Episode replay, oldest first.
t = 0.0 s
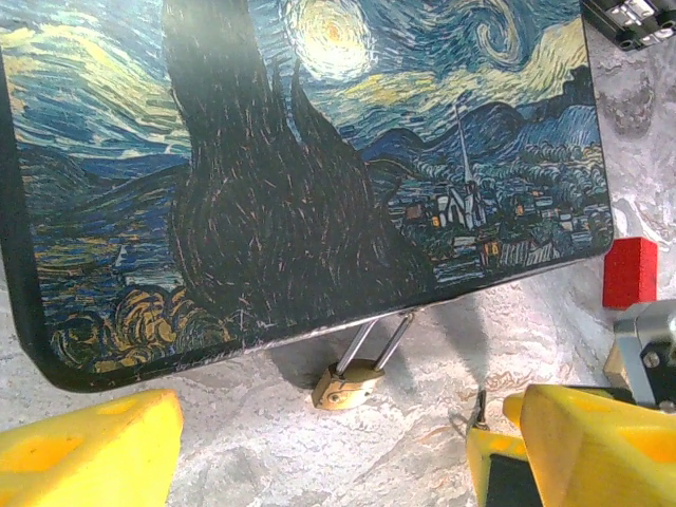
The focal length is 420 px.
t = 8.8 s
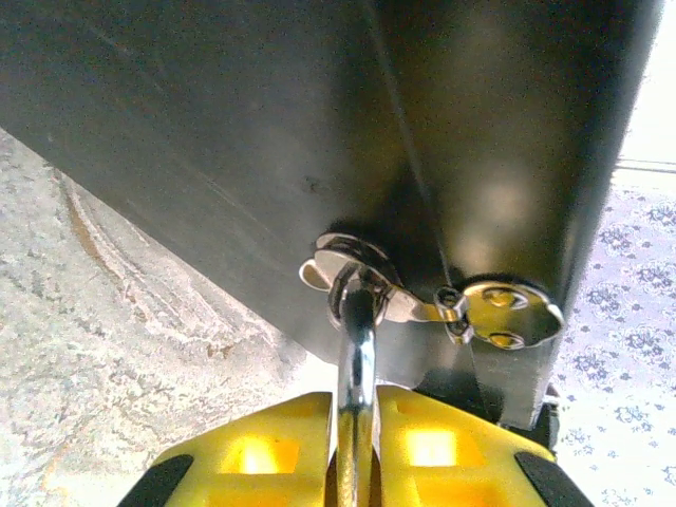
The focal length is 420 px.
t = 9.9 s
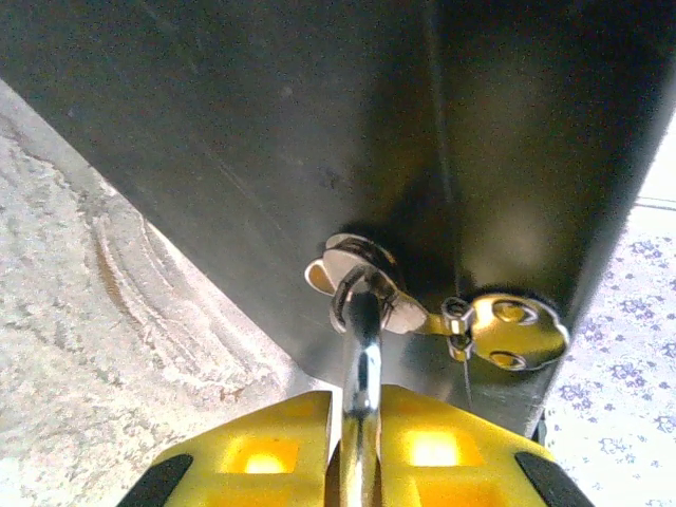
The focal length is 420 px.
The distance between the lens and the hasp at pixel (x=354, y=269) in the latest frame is 8 centimetres.
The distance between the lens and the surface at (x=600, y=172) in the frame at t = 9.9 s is 5 centimetres.
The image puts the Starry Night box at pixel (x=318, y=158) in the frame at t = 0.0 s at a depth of 12 centimetres.
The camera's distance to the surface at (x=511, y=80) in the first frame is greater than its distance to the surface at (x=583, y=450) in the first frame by 10 centimetres.
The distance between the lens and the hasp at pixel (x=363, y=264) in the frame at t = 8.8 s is 7 centimetres.
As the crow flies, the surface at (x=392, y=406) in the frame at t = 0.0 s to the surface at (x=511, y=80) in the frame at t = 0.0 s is 18 centimetres.
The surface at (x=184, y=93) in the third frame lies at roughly 6 centimetres from the camera.
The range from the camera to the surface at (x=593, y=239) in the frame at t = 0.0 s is 19 centimetres.
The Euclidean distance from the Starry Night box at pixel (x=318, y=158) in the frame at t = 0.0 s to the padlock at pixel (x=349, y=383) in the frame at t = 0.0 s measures 12 centimetres.
